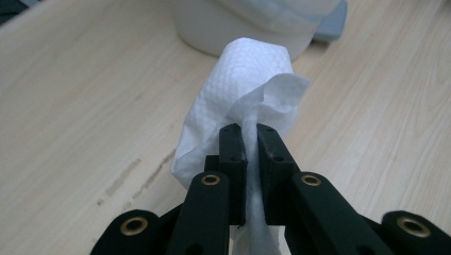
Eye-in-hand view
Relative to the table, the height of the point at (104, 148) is zero millimetres.
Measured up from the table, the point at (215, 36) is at thirty-seven millimetres.
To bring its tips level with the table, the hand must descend one hundred twenty millimetres.
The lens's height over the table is two hundred twenty-six millimetres.
